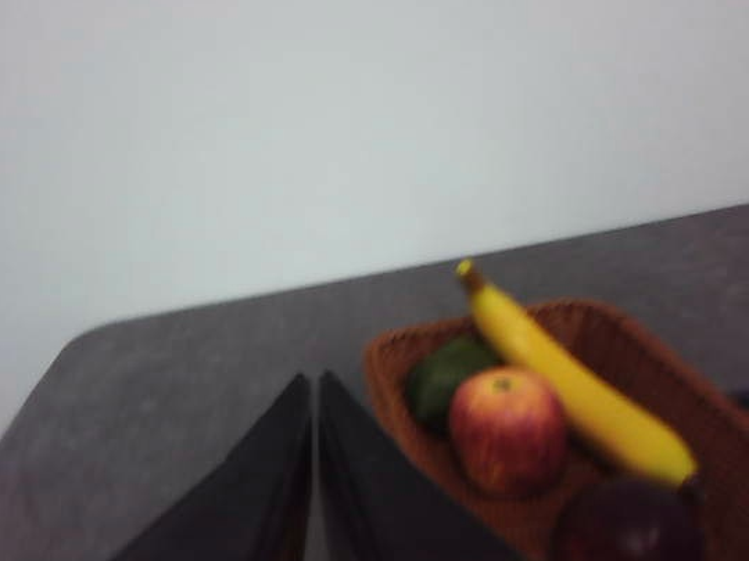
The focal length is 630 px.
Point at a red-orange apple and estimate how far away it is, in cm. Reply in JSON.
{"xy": [506, 413], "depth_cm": 35.9}
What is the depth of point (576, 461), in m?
0.396
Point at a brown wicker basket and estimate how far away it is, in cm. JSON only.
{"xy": [627, 356], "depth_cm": 43.2}
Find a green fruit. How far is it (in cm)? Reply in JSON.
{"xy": [436, 377], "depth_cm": 42.9}
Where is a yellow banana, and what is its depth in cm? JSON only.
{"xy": [630, 437], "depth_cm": 35.8}
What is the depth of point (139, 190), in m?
0.702
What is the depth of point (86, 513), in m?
0.449
